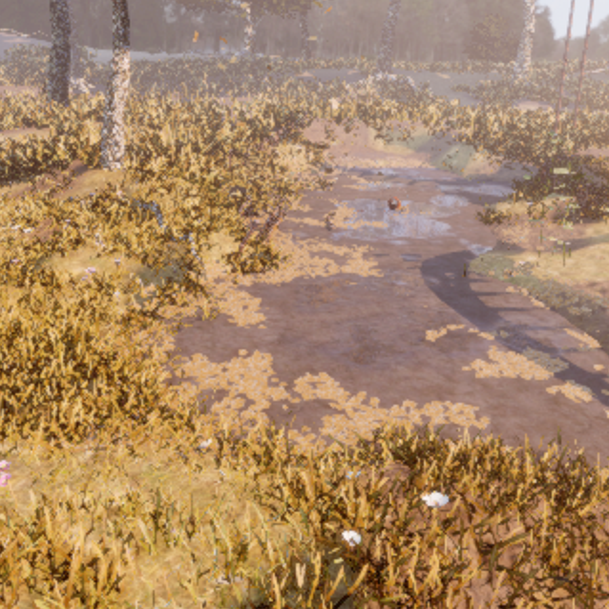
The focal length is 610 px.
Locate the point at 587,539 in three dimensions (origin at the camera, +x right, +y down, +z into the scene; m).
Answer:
(2.64, 2.13, 6.17)

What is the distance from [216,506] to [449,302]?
8.08 meters

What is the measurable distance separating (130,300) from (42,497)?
6285 millimetres

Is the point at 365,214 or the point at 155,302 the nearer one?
the point at 155,302

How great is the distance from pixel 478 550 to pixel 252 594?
2.00 m

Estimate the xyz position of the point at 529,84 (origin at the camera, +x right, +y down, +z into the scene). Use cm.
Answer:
(2118, -2080, 5525)

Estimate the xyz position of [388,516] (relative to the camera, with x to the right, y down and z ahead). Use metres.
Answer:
(0.77, 1.89, 6.01)

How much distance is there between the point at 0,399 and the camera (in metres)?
7.74

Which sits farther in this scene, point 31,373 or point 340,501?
point 31,373

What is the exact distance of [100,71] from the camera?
59.5 metres

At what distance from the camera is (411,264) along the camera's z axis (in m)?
15.3

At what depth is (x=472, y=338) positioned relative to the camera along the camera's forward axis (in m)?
11.4

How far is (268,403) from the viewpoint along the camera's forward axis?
8.97 m

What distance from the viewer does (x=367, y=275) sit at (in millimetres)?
14307

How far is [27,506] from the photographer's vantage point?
20.2ft

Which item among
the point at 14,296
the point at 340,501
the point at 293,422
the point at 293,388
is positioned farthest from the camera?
the point at 14,296

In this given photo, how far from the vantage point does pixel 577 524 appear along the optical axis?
21.9 ft

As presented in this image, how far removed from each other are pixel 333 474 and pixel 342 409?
2.15 metres

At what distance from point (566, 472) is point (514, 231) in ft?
38.4

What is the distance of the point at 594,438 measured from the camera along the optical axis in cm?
860

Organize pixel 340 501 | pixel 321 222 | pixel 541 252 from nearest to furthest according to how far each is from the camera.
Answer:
pixel 340 501
pixel 541 252
pixel 321 222

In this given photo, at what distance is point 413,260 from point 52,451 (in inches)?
414
